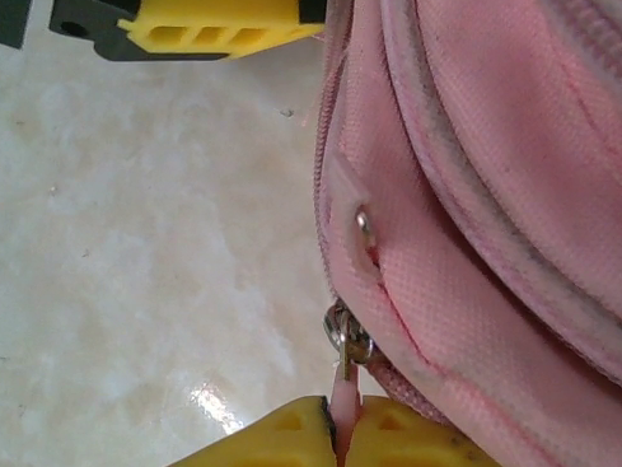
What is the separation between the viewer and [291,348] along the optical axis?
16.2 cm

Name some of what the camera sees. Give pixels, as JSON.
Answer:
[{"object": "metal slider", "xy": [347, 335]}]

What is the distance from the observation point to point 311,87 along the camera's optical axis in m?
0.19

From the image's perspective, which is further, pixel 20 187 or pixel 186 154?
pixel 20 187

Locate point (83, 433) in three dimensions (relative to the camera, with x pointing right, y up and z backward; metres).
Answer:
(-0.080, -0.070, -0.178)

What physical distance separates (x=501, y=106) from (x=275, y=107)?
5.11 inches

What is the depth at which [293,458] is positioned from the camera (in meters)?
0.07

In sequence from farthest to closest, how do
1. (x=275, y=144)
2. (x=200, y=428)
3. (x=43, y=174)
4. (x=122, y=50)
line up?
1. (x=43, y=174)
2. (x=275, y=144)
3. (x=200, y=428)
4. (x=122, y=50)

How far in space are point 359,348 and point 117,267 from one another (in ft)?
0.45

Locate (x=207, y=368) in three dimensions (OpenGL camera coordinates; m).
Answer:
(-0.034, -0.045, -0.169)

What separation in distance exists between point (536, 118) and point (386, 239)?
29 millimetres

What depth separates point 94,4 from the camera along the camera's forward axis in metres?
0.11

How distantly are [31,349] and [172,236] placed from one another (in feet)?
0.23

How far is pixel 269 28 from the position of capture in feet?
0.45

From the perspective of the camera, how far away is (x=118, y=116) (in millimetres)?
218

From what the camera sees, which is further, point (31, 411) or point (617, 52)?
point (31, 411)

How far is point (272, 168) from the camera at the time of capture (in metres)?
0.18

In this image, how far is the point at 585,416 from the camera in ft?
0.20
